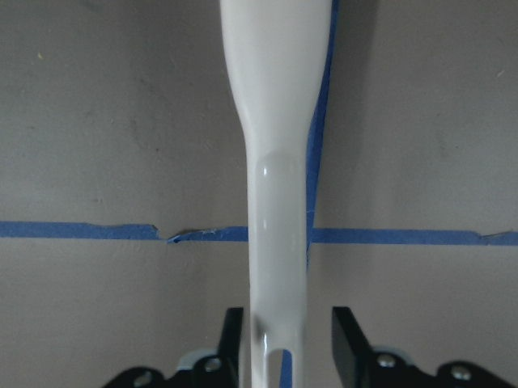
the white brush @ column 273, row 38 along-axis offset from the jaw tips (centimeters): 1.4
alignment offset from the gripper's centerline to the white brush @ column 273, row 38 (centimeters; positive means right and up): -0.6, 12.5
